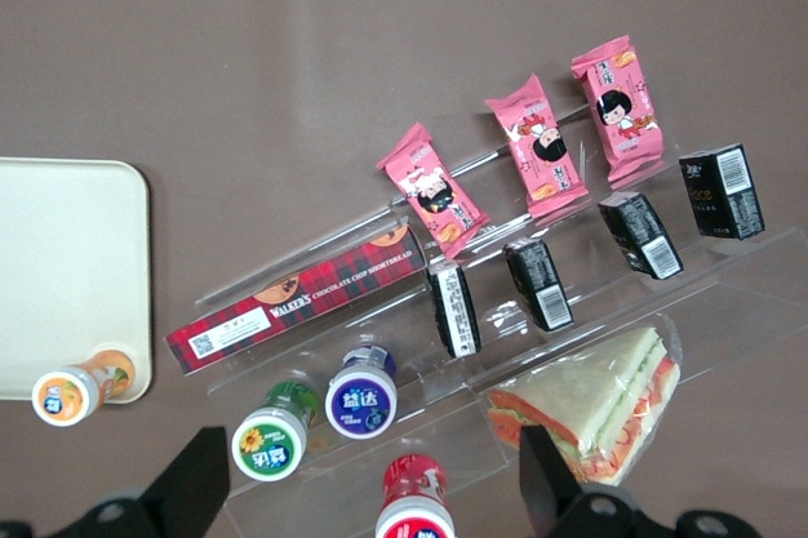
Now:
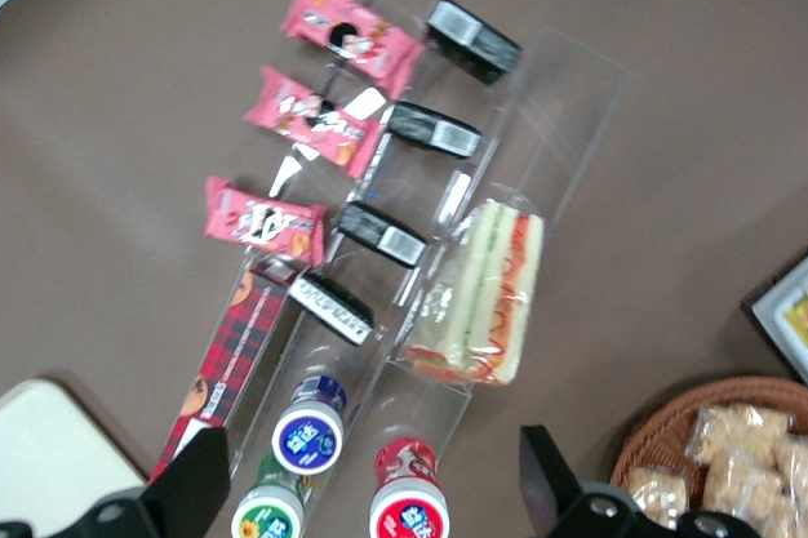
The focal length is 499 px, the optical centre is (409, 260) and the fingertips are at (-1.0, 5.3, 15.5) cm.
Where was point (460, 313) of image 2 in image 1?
[603, 410]
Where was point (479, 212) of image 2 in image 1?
[640, 331]
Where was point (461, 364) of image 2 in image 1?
[585, 454]
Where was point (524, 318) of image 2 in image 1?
[638, 448]
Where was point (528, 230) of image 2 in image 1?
[669, 374]
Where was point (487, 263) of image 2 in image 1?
[633, 381]
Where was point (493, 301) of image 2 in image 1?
[626, 417]
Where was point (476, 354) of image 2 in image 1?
[599, 454]
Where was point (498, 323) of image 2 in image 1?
[623, 439]
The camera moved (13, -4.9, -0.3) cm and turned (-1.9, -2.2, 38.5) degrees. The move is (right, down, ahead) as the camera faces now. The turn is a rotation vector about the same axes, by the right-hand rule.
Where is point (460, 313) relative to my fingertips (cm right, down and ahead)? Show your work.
Same point in image 1: (603, 410)
Lens distortion: small
Corrected for the turn = (603, 410) rotated by (1.9, 2.2, -38.5) degrees = (670, 235)
Shift in x = 670 − 460 = 210 px
Pixels from centre = 670 − 409 = 261 px
Depth = (focal length × move right − pixels from centre × move ahead) ÷ shift = (499 × 13 − 261 × (-0.3)) ÷ 210 = (6487 − (-78.3)) ÷ 210 = 6565.3 ÷ 210 = 31.3 cm
Right of the camera = (x − centre x) × depth ÷ focal length = (460 − 409) × 31.3 ÷ 499 = 3.2 cm
Down from the camera = (y − centre y) × depth ÷ focal length = (313 − 260) × 31.3 ÷ 499 = 3.3 cm
Offset = (right, down, depth) − fingertips = (3.2, 3.3, 31.3) − (-1.0, 5.3, 15.5) = (4.2, -2.0, 15.8) cm
If I closed now, would that point be between the fingertips? no
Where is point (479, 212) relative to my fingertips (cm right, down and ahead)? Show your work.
Same point in image 1: (640, 331)
Lens distortion: small
Corrected for the turn = (640, 331) rotated by (1.9, 2.2, -38.5) degrees = (651, 148)
Shift in x = 651 − 479 = 172 px
Pixels from centre = 651 − 409 = 242 px
Depth = (focal length × move right − pixels from centre × move ahead) ÷ shift = (499 × 13 − 242 × (-0.3)) ÷ 172 = (6487 − (-72.6)) ÷ 172 = 6559.6 ÷ 172 = 38.1 cm
Right of the camera = (x − centre x) × depth ÷ focal length = (479 − 409) × 38.1 ÷ 499 = 5.3 cm
Down from the camera = (y − centre y) × depth ÷ focal length = (212 − 260) × 38.1 ÷ 499 = -3.7 cm
Offset = (right, down, depth) − fingertips = (5.3, -3.7, 38.1) − (-1.0, 5.3, 15.5) = (6.3, -9.0, 22.6) cm
If I closed now, would that point be between the fingertips? no
